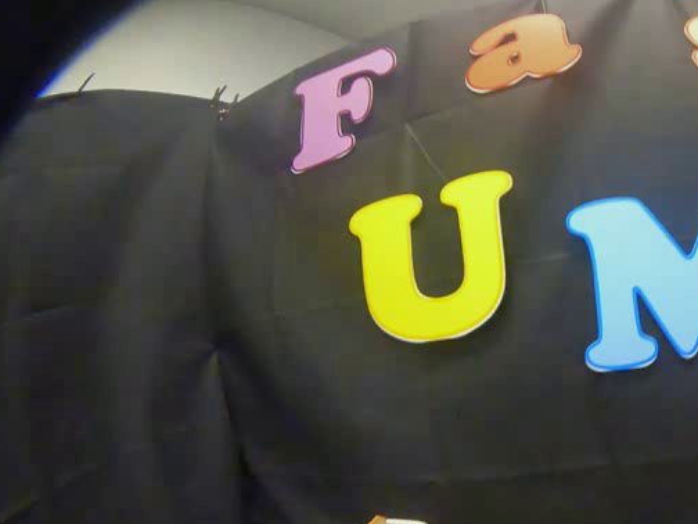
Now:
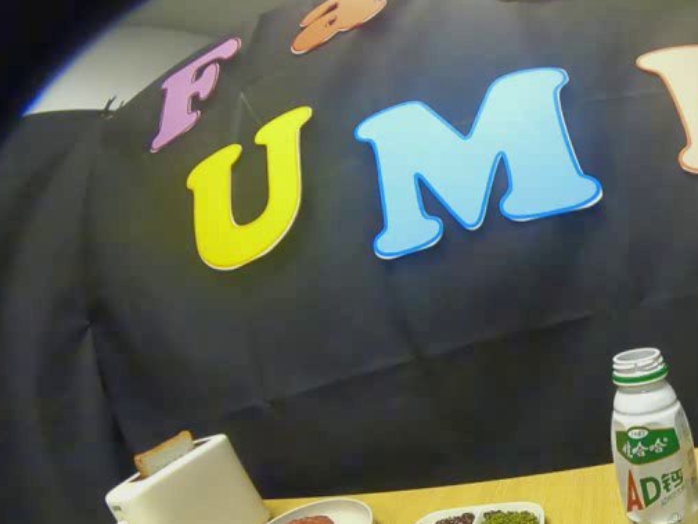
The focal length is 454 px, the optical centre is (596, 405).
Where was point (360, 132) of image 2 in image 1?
[572, 221]
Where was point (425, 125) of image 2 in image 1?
[646, 232]
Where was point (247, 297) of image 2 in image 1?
[430, 372]
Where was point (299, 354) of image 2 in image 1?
[490, 441]
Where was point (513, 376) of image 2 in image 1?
out of view
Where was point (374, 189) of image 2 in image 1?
[588, 293]
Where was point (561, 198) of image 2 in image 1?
out of view
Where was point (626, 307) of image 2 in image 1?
out of view
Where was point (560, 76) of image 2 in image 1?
out of view
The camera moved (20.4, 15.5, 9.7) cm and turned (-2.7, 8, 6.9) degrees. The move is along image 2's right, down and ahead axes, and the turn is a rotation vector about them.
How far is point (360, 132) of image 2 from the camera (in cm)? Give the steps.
Match in image 1: (572, 221)
Lens distortion: too large to triangulate
Depth ≈ 50.9 cm
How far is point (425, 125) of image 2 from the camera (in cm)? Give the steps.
Match in image 1: (646, 232)
Lens distortion: too large to triangulate
Depth ≈ 51.8 cm
